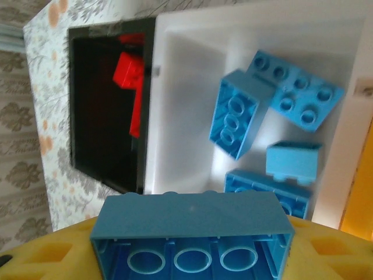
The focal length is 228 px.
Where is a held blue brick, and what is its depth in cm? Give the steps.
Pixel: (192, 234)
Edge pixels: (91, 235), (293, 235)
Apparent size = 293 − 91 = 202 px
Actual size ≈ 6.3 cm
Distance = focal length × actual size / apparent size = 228 × 6.3 / 202 = 7.1 cm
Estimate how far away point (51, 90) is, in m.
0.434
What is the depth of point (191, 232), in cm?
6.9
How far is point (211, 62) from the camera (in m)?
0.172
